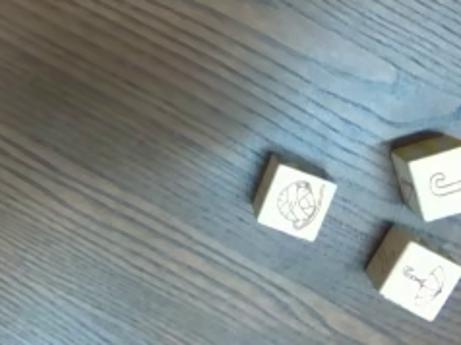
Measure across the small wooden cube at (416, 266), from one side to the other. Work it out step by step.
Physical size ≈ 3.1 cm
Edges: (394, 301), (430, 246)
Size in the image = √((430 − 394)² + (301 − 246)²) = 66 px
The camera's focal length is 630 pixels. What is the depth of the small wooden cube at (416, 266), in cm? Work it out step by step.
Depth = focal length × physical size / size in the image = 630 × 3.1 / 66 = 29.6 cm
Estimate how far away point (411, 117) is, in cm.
31.7
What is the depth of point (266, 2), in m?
0.314
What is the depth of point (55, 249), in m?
0.335
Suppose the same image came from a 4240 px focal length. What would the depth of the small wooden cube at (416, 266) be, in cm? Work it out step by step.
Depth = focal length × physical size / size in the image = 4240 × 3.1 / 66 = 199.2 cm
